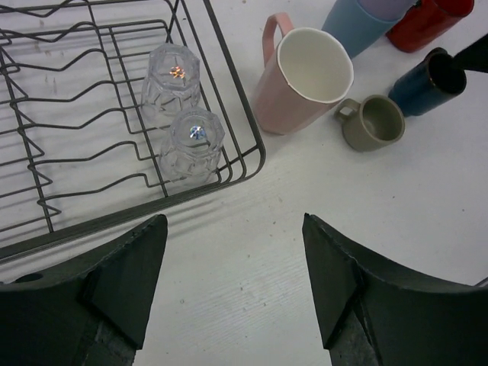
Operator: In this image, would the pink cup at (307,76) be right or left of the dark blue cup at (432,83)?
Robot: left
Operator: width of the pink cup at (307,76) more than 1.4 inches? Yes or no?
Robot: yes
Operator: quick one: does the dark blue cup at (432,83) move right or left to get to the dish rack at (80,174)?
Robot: left
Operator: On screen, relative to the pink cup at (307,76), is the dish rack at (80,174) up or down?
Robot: down
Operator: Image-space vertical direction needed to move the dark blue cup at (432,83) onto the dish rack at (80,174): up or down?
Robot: down
